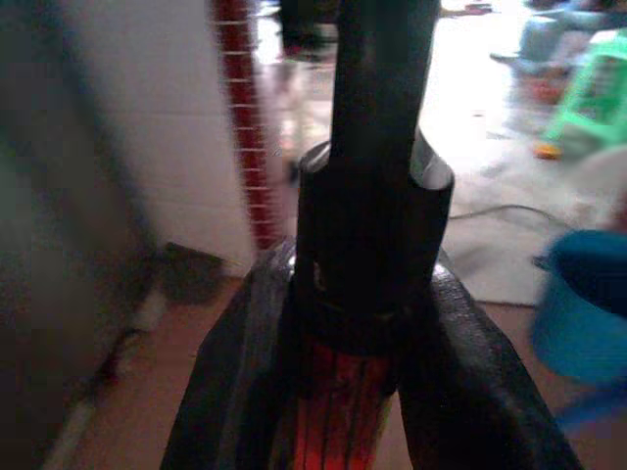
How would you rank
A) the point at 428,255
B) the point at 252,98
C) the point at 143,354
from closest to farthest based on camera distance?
the point at 428,255, the point at 252,98, the point at 143,354

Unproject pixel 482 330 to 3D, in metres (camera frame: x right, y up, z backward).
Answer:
(0.026, -0.015, -0.062)

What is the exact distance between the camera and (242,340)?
0.197ft

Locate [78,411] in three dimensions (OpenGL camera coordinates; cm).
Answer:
(-48.2, -36.0, -81.1)

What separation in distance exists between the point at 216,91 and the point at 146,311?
1.807 ft

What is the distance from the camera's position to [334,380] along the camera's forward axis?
7.4cm

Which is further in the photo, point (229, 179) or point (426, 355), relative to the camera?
point (229, 179)

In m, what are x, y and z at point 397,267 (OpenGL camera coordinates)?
(0.012, -0.005, -0.061)

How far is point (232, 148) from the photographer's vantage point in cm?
83.6

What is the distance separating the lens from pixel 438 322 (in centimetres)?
6.5

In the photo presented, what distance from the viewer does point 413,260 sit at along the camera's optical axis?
61 mm

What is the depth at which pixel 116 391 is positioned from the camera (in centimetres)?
86.8

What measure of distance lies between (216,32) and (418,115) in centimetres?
72.8

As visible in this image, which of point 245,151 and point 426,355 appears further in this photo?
point 245,151

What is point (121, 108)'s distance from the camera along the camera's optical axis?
0.83 metres

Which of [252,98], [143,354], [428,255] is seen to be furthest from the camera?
[143,354]

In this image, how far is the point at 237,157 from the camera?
33.41 inches

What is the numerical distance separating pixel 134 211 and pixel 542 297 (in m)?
0.94

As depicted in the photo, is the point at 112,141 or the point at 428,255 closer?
the point at 428,255

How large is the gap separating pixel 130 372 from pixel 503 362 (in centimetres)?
99.1

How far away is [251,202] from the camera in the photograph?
2.998 ft

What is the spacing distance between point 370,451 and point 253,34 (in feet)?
2.39

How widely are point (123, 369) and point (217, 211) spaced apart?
415 mm
